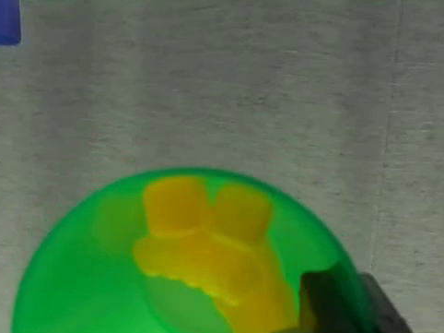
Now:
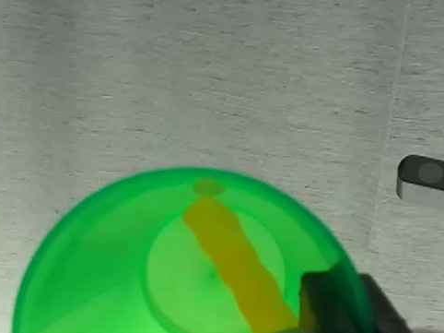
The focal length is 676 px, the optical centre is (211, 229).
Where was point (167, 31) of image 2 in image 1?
hidden
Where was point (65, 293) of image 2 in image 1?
moved
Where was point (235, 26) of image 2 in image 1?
hidden
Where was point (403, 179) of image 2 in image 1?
out of view
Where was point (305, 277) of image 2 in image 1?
on the gripper
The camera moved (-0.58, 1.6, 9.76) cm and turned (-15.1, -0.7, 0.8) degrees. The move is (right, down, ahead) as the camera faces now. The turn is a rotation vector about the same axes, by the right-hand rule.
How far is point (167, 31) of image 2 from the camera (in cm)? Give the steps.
In image 1: hidden, so can't triangulate
Estimated depth ≈ 100.8 cm
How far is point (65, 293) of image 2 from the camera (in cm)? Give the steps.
In image 1: it moved, so can't triangulate
Estimated depth ≈ 18.3 cm
